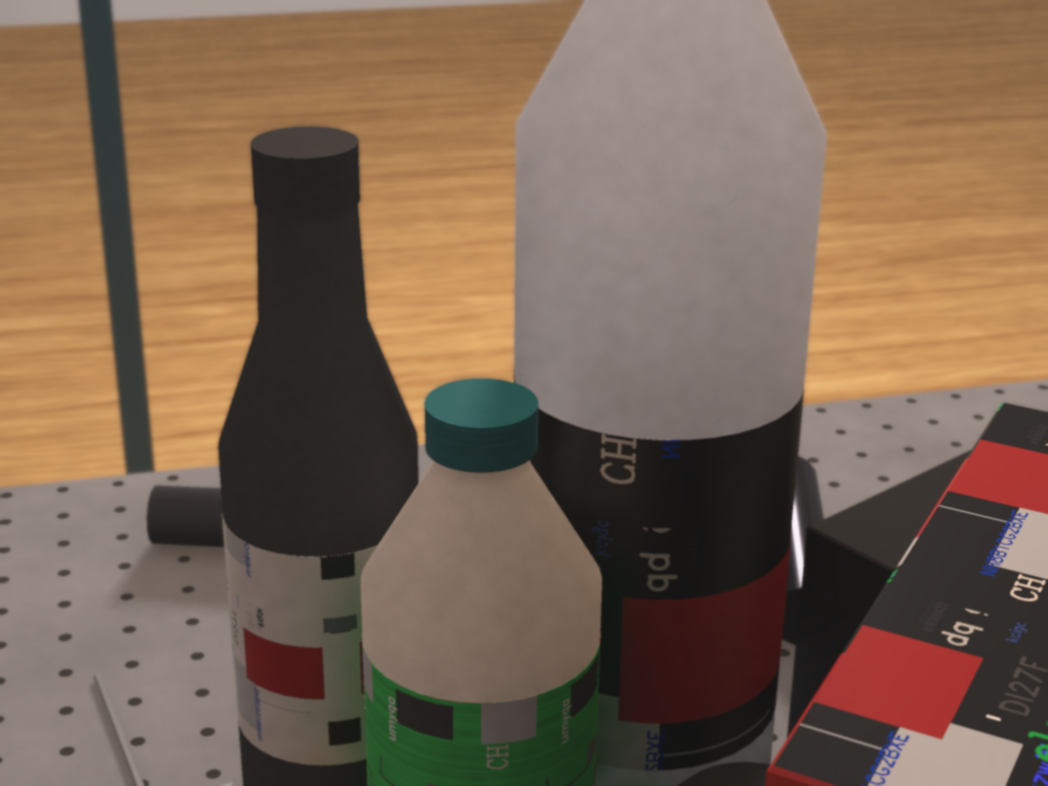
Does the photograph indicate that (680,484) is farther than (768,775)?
Yes

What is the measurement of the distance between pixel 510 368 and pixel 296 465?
7.473 feet

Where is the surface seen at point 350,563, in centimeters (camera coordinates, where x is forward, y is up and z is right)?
(50.6, -5.0, -5.1)

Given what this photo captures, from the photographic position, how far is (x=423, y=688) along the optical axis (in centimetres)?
45.6

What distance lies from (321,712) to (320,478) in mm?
81

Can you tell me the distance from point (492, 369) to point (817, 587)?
2.192 m

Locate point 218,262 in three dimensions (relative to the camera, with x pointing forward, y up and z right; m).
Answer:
(3.177, 0.240, -0.562)

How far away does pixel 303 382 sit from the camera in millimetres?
489

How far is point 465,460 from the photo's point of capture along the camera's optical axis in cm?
44.4

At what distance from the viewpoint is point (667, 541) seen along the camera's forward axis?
0.499m

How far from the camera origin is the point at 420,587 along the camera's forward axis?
451 mm

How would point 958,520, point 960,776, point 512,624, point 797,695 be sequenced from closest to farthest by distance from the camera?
point 960,776
point 958,520
point 512,624
point 797,695

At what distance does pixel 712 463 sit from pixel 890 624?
176 millimetres

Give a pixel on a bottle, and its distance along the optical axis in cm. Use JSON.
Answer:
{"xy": [307, 468], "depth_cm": 49.2}

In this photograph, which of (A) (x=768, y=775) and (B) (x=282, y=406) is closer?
(A) (x=768, y=775)

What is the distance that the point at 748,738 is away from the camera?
1.786 ft

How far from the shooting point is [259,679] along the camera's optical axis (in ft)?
1.734

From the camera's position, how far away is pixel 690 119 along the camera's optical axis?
1.482ft
